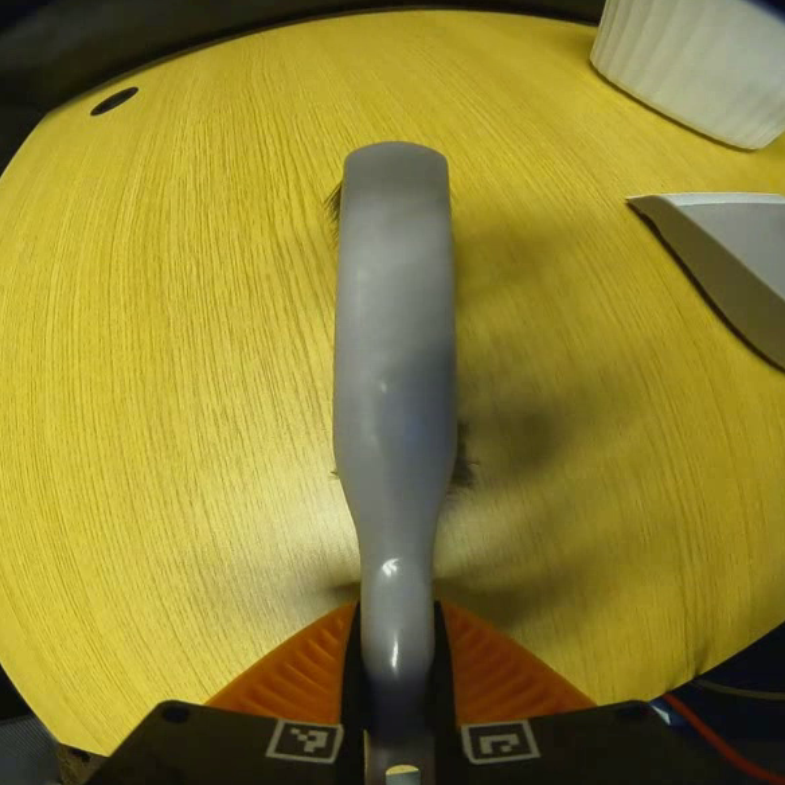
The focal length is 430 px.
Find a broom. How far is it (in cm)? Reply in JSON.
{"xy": [393, 385], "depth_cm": 11.1}
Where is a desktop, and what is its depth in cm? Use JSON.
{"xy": [148, 346], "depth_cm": 16.3}
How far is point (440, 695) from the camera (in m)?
0.09
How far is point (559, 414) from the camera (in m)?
0.16
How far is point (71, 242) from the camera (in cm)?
17.0
